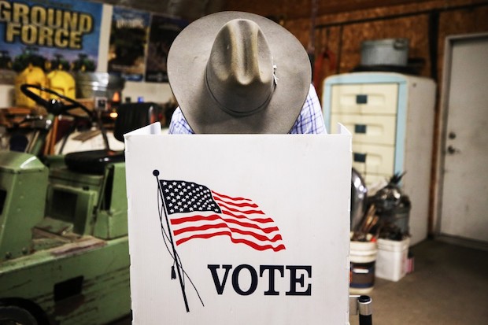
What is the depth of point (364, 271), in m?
3.455
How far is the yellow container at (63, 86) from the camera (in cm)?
463.3
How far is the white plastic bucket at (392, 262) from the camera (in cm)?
373.0
